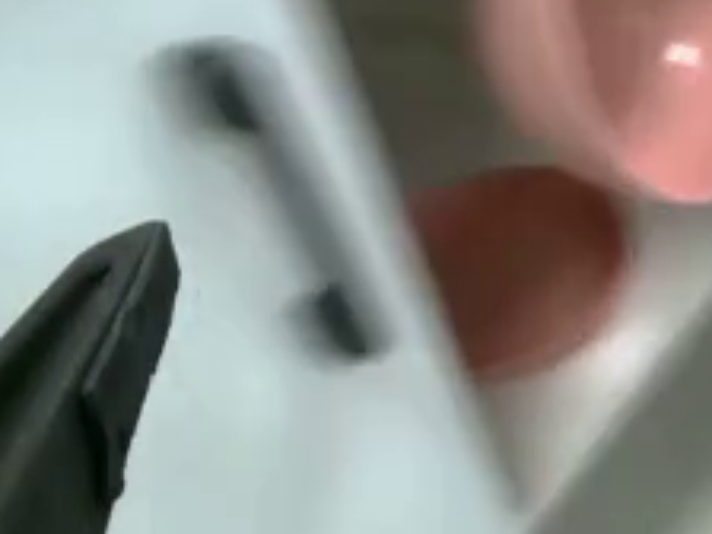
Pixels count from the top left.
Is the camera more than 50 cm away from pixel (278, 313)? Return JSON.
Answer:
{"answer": false}
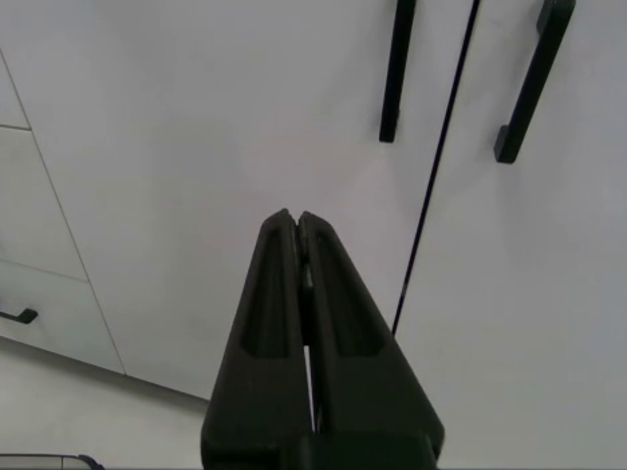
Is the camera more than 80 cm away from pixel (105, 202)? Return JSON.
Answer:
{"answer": false}
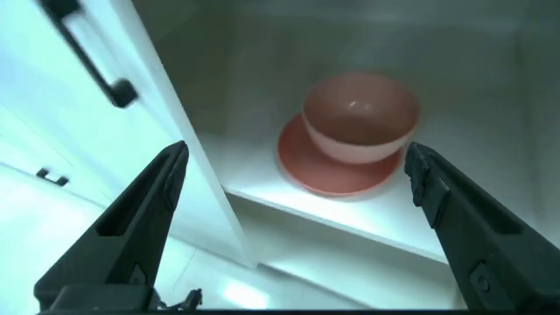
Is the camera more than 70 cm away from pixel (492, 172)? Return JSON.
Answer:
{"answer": false}
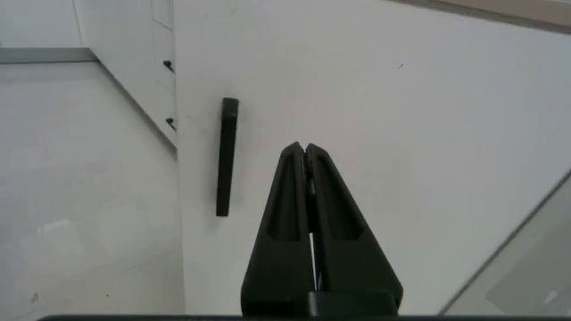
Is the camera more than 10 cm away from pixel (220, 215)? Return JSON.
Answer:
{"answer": true}
